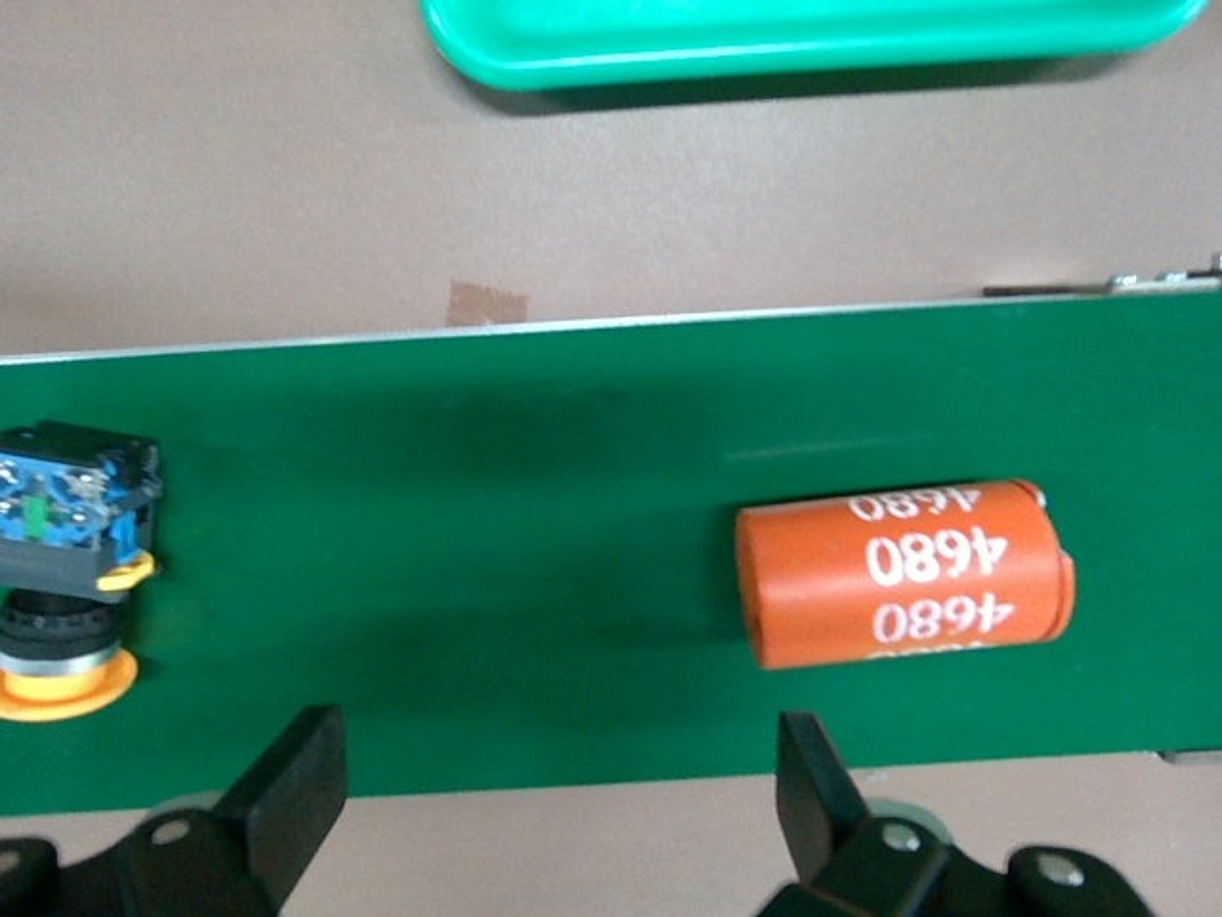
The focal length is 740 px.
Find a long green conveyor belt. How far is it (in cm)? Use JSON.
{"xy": [461, 539], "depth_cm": 22.2}
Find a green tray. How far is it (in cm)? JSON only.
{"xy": [506, 42], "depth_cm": 24.1}
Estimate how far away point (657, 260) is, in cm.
27.3
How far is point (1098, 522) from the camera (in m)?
0.224
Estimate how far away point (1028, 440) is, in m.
0.218
